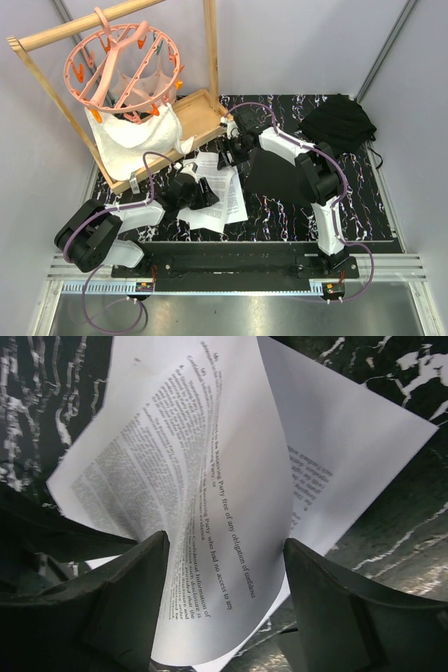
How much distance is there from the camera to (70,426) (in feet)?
0.859

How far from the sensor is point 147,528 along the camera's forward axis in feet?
0.830

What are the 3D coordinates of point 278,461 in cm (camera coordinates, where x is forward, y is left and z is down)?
(15.3, -2.9, -2.5)

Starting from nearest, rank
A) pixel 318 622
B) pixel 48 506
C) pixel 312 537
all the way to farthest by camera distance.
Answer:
pixel 318 622, pixel 312 537, pixel 48 506

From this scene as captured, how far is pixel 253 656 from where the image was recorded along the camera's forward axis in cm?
24.1

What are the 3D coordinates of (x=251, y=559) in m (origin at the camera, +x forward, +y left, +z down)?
(0.158, -0.014, 0.030)

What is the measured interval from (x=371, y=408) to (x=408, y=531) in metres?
0.068

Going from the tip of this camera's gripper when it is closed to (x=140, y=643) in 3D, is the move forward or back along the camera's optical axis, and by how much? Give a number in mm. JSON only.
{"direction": "back", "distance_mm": 45}

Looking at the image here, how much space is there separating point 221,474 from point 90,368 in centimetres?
15.7

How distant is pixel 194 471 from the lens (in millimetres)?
200

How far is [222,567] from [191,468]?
0.257 ft

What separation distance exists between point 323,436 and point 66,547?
0.225 meters

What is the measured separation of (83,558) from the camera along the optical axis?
259mm

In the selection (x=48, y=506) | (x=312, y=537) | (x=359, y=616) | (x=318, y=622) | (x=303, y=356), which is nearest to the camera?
(x=359, y=616)

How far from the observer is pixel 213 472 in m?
0.167

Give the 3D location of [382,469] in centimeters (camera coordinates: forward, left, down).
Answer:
(14.3, -8.2, -2.0)

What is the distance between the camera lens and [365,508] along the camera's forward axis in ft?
0.504

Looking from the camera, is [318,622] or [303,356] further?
[303,356]

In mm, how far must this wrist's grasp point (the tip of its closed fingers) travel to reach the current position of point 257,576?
30

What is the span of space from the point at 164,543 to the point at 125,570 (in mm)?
48

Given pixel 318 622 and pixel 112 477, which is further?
pixel 112 477

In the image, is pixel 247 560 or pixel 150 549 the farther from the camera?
pixel 247 560

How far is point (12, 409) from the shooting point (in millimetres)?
305

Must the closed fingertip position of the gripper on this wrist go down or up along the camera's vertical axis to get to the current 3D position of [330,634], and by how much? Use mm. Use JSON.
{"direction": "down", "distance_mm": 18}

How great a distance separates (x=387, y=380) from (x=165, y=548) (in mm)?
138

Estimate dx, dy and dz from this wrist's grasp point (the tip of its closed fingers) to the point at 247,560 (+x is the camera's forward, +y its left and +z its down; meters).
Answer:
(0.009, -0.014, 0.012)

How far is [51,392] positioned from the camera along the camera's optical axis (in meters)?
0.259
